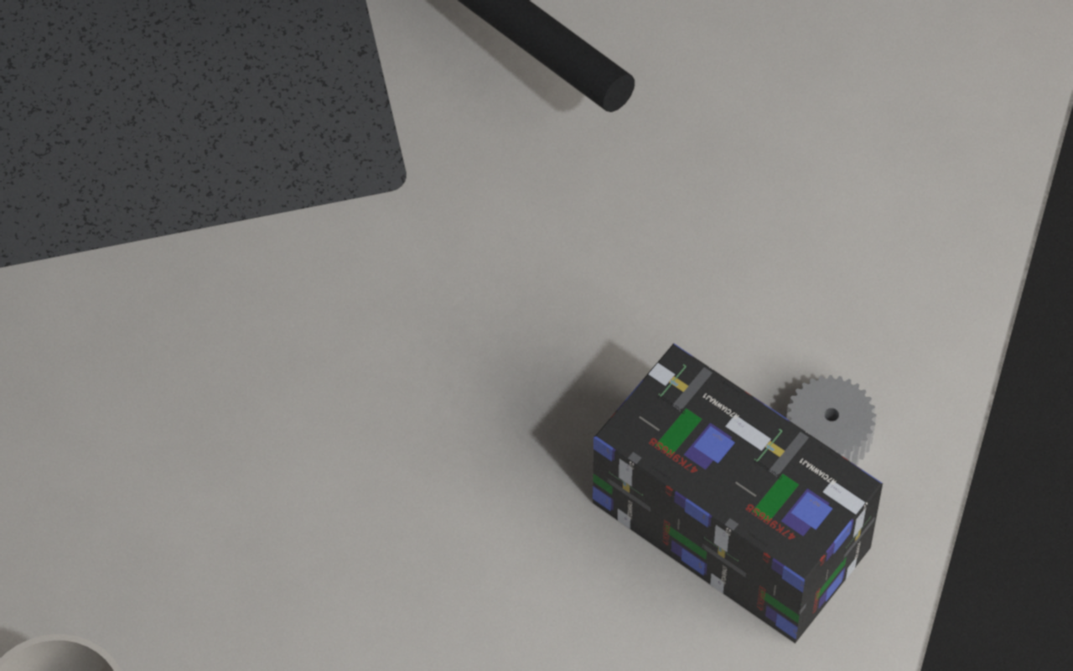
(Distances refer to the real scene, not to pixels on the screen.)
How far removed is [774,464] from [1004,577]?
91.9cm

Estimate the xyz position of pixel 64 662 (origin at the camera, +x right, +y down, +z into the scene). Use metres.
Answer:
(-0.214, 0.148, 1.571)

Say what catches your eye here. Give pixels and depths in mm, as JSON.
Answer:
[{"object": "box", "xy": [734, 491], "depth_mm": 1598}]

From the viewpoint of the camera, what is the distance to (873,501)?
1.606m

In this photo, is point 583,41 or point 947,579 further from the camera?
point 947,579

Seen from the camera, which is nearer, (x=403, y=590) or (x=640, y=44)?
(x=403, y=590)

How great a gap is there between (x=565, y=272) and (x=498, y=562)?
16.2cm

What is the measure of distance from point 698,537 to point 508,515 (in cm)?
10.6

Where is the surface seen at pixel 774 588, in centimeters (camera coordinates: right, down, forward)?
(11.1, 11.8, 160.8)

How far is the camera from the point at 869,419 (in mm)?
1675

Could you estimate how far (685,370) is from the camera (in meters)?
1.628

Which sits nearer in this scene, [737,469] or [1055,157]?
[737,469]

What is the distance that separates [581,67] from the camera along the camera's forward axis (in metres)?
1.711

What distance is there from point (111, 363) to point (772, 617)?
353 millimetres

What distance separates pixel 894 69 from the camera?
1.792 metres

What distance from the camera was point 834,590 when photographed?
64.96 inches

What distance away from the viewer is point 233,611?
5.427 feet

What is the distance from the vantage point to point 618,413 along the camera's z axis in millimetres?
1617
